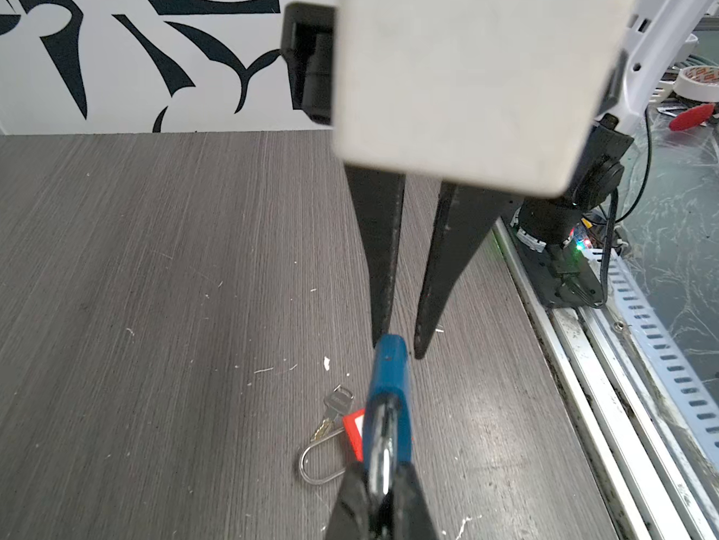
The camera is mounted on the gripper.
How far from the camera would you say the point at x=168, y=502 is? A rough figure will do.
roughly 11 in
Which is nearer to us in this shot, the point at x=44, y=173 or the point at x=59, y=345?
the point at x=59, y=345
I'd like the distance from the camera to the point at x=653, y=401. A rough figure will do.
roughly 12 in
